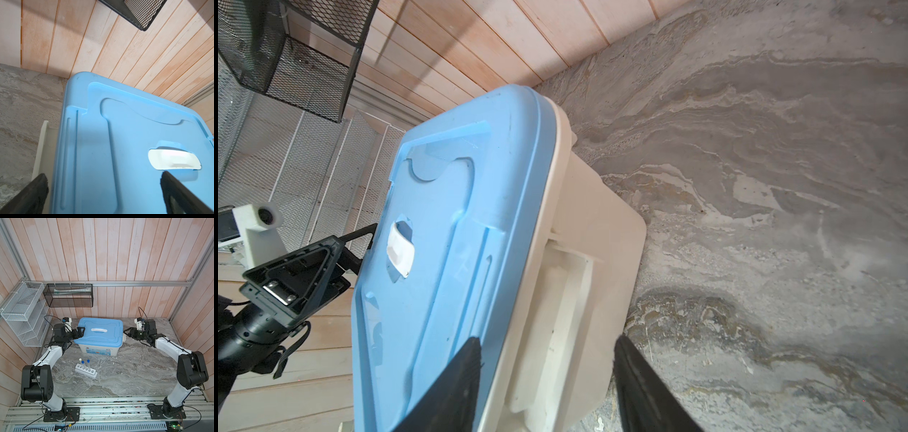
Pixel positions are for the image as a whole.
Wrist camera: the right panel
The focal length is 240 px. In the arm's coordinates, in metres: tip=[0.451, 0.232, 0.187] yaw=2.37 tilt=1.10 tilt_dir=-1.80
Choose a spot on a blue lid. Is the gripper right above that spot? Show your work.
Blue lid: pixel (457, 224)
Where the gripper would land: (683, 332)
Offset right in the image ~ -0.055 m
Offset up in the image ~ 0.059 m
Image right, in the arm's axes = (cos(yaw), sin(yaw)) = (cos(2.37), sin(2.37)) = (-0.717, 0.697)
Image up, in the arm's axes = (-sin(yaw), cos(yaw)) = (-0.697, -0.717)
Move = offset right * image right + offset up * image up = -0.055 * (-0.717, 0.697) + 0.059 * (-0.697, -0.717) = (-0.002, -0.081) m
Goal = tip + move = (0.451, 0.232) + (-0.002, -0.081) = (0.449, 0.151) m
Length of the move = sqrt((-0.002)**2 + (-0.081)**2) = 0.081 m
Lined up (within 0.02 m)? 0.081 >= 0.02, so no
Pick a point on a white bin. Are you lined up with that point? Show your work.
White bin: pixel (606, 239)
Where the gripper would land: (683, 332)
Offset right in the image ~ -0.016 m
Offset up in the image ~ 0.062 m
Image right, in the arm's axes = (cos(yaw), sin(yaw)) = (cos(2.37), sin(2.37)) = (-0.717, 0.697)
Image up, in the arm's axes = (-sin(yaw), cos(yaw)) = (-0.697, -0.717)
Move = offset right * image right + offset up * image up = -0.016 * (-0.717, 0.697) + 0.062 * (-0.697, -0.717) = (-0.032, -0.056) m
Goal = tip + move = (0.451, 0.232) + (-0.032, -0.056) = (0.419, 0.176) m
Length of the move = sqrt((-0.032)**2 + (-0.056)**2) = 0.064 m
Lined up (within 0.02 m)? 0.064 >= 0.02, so no
